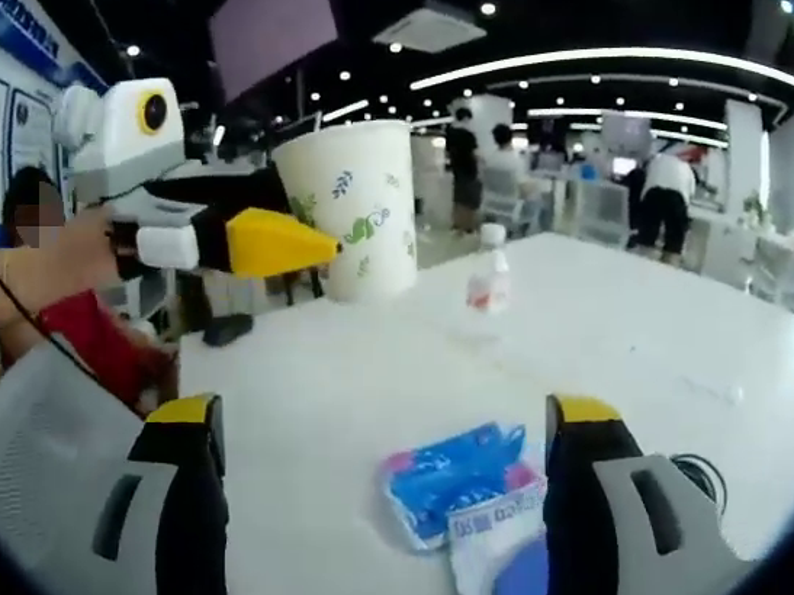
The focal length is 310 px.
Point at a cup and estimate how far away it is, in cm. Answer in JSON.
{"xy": [344, 176], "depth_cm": 12.9}
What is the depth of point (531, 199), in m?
2.841
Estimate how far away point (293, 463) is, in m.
0.251
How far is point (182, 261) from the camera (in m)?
0.120
